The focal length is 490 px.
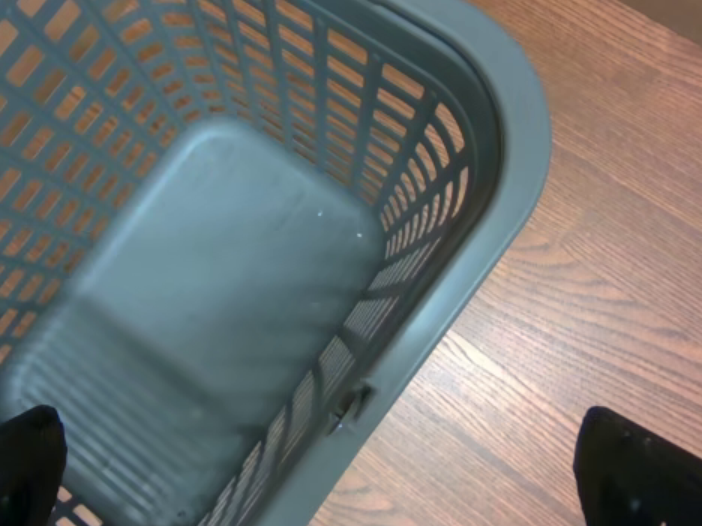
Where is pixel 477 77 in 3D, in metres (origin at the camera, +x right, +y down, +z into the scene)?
(0.054, -0.080, 0.215)

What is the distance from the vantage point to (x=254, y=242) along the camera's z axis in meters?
0.457

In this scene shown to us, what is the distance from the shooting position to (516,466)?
0.453 metres

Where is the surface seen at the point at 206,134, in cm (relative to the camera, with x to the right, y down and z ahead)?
(-14.1, -12.6, 46.4)

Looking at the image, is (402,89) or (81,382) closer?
(402,89)

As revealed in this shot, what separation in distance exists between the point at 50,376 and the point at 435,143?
40.3 centimetres

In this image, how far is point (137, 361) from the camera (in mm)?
440

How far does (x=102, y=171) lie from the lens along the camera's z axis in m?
0.392

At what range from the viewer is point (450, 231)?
0.729 feet

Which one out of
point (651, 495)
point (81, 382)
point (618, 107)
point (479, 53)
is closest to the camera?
point (651, 495)

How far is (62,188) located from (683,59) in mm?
590

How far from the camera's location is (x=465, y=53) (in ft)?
0.699

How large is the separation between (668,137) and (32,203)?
571 mm

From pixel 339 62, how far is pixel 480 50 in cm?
9.6

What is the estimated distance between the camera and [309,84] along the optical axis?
31.8cm

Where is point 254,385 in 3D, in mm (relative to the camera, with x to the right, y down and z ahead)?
(-89, 112, 439)

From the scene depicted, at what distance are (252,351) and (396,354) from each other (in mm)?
277

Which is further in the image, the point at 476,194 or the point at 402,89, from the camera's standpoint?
the point at 402,89

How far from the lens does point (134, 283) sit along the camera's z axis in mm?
449

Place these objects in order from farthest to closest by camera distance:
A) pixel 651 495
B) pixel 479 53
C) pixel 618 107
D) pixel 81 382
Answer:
pixel 618 107 → pixel 81 382 → pixel 479 53 → pixel 651 495

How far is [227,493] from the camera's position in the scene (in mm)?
399

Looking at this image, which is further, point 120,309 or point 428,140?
point 120,309

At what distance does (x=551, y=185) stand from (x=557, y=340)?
0.150 metres
